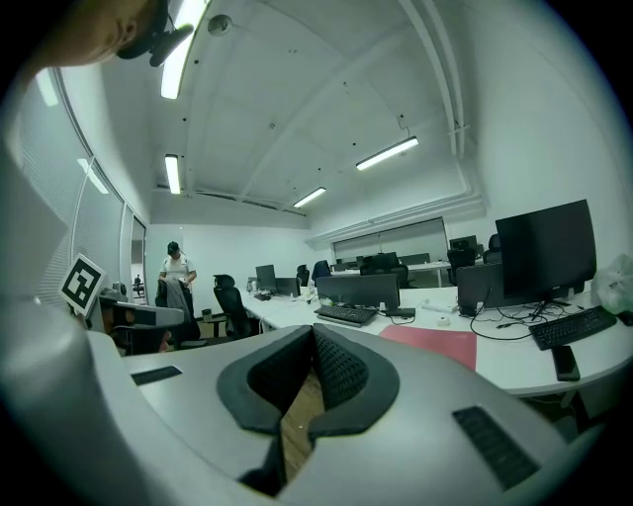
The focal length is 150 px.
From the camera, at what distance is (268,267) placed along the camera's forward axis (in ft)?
6.657

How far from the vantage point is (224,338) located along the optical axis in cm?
131.7

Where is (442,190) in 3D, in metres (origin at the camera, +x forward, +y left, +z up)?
(2.633, -2.843, 1.336)

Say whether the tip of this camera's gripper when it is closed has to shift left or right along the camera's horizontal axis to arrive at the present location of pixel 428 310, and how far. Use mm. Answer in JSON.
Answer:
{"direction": "right", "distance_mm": 722}

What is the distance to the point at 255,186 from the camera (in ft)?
12.798

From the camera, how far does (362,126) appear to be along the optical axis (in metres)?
2.234

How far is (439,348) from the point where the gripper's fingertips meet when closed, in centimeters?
66.5

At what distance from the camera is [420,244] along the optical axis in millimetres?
3341

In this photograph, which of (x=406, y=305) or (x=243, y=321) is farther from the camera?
(x=243, y=321)

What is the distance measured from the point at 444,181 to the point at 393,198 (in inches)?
51.46

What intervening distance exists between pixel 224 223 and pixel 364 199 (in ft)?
13.553

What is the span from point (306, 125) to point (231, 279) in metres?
2.681

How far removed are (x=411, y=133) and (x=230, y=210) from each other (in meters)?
4.929

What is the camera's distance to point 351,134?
2.431 metres

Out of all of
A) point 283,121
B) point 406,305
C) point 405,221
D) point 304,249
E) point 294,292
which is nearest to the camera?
point 406,305

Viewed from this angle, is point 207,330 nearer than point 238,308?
No

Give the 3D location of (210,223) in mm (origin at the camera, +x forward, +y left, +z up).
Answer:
(3642, 2926, 723)

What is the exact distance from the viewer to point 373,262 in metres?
1.778

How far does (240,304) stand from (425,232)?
409.6 centimetres

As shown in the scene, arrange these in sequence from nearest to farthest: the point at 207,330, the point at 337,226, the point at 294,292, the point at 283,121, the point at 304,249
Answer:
1. the point at 294,292
2. the point at 283,121
3. the point at 207,330
4. the point at 337,226
5. the point at 304,249

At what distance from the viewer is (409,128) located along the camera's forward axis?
6.614ft

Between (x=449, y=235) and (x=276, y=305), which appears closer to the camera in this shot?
(x=276, y=305)

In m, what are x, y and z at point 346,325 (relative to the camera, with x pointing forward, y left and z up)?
(0.846, -0.189, -0.462)

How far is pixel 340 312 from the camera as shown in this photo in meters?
0.957

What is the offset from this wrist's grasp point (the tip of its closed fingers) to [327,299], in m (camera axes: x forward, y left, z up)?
(1.160, -0.114, -0.385)

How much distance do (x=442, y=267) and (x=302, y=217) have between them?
4.914 m

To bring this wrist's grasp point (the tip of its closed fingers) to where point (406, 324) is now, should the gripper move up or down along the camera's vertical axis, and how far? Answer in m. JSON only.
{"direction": "down", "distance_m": 0.354}
